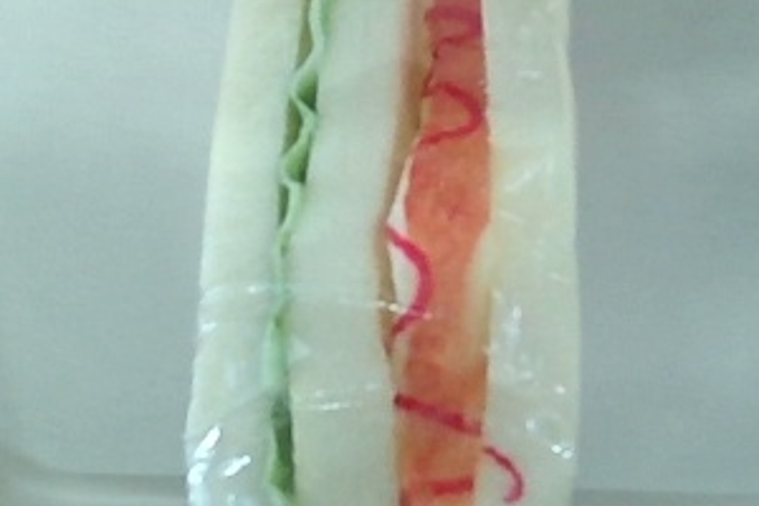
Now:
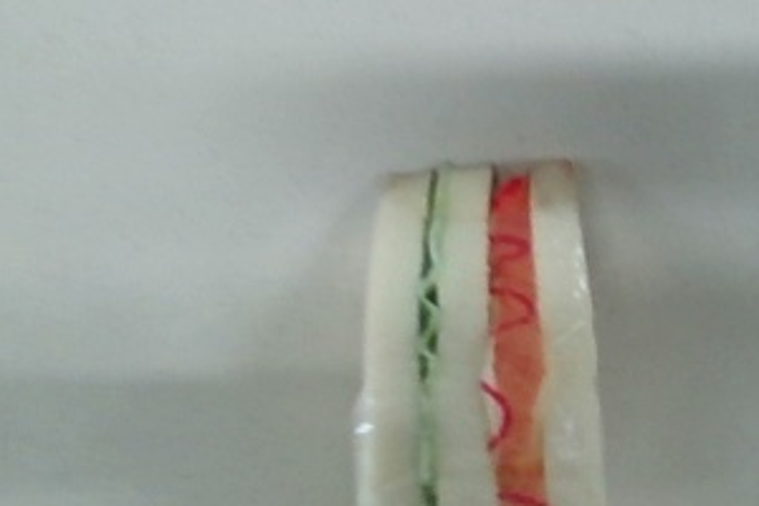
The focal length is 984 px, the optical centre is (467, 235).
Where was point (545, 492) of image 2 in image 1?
moved
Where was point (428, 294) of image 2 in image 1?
moved
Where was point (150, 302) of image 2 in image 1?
hidden
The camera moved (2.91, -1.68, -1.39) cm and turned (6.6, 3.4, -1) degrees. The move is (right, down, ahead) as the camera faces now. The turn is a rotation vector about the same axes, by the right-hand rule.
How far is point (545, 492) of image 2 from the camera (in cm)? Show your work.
Same point in image 1: it moved, so can't triangulate
Depth ≈ 19.9 cm
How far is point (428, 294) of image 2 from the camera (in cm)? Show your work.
Same point in image 1: it moved, so can't triangulate
Depth ≈ 22.0 cm
